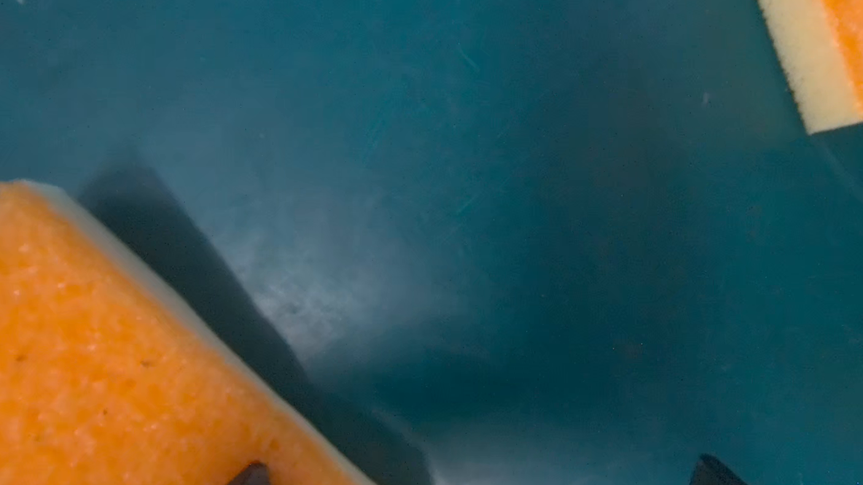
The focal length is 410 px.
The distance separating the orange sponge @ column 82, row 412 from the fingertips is 3 inches.
